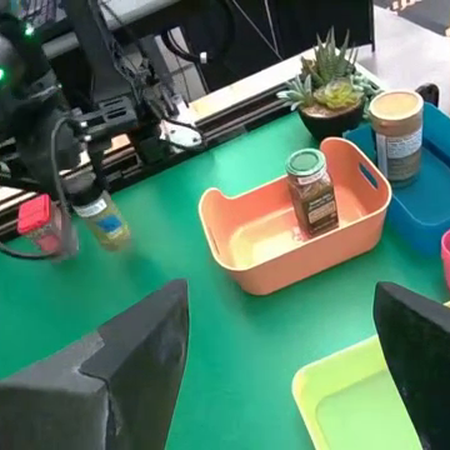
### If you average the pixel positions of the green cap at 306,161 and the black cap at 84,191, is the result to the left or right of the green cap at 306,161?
Left.

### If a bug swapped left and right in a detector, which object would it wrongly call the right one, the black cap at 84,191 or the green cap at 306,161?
The black cap.

